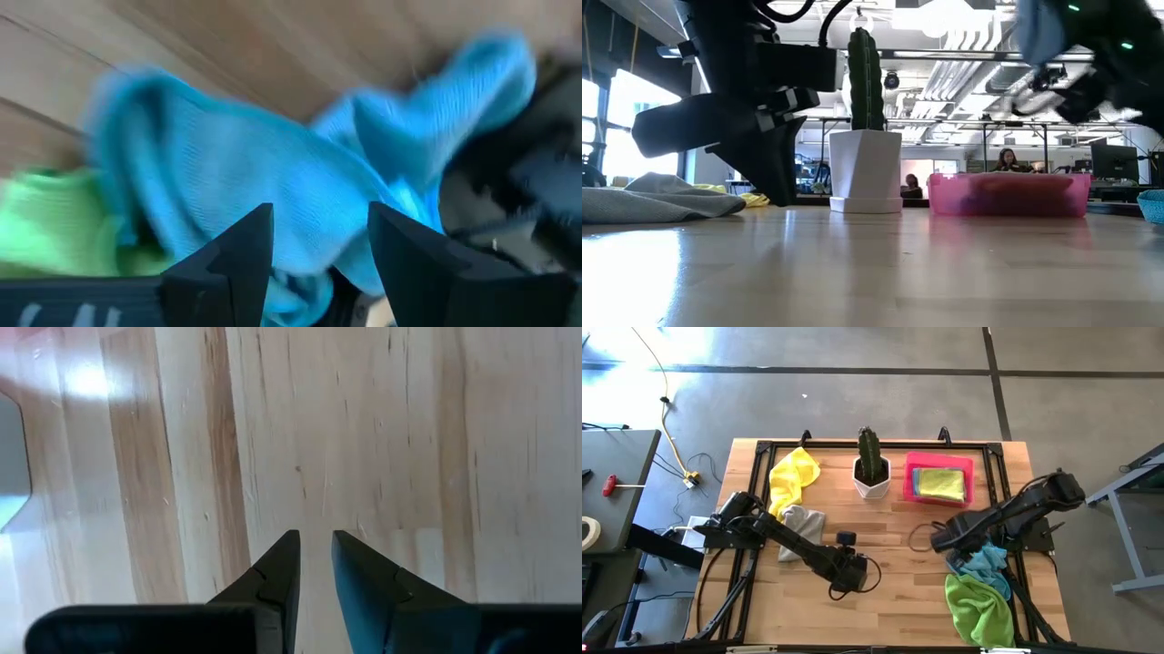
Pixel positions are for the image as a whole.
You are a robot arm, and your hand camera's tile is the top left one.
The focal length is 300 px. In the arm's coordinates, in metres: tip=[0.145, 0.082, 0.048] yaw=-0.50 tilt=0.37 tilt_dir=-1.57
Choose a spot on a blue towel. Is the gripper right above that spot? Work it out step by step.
Blue towel: at (272, 173)
Spot straight below the gripper: (292, 125)
Gap right in the picture ≈ -0.014 m
Gap up in the picture ≈ -0.009 m
Picture right, in the arm's axes = (cos(yaw), sin(yaw)) = (cos(-0.50), sin(-0.50)) = (0.878, -0.479)
Picture up, in the arm's axes = (-sin(yaw), cos(yaw)) = (0.479, 0.878)
Move = gap right × picture right + gap up × picture up = -0.014 × (0.878, -0.479) + (-0.009) × (0.479, 0.878) = (-0.017, -0.001) m
Target = tip + move = (0.145, 0.082) + (-0.017, -0.001) = (0.128, 0.081) m
Length of the move = √((-0.017)² + (-0.001)²) = 0.017 m
Lined up (within 0.02 m)? 0.017 < 0.02, so yes
